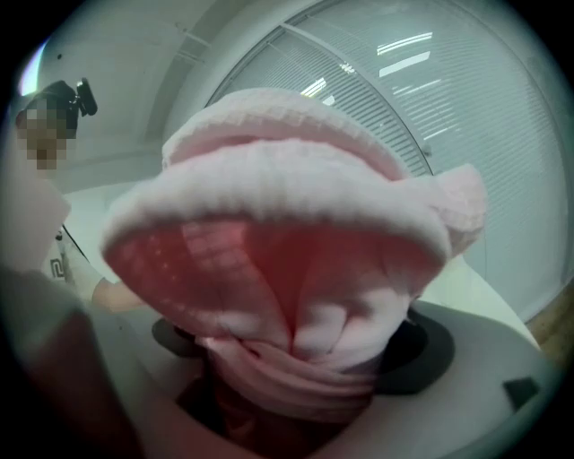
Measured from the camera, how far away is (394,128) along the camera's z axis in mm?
349

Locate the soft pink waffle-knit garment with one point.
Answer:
[295,268]

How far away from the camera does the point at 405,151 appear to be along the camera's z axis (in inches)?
13.90
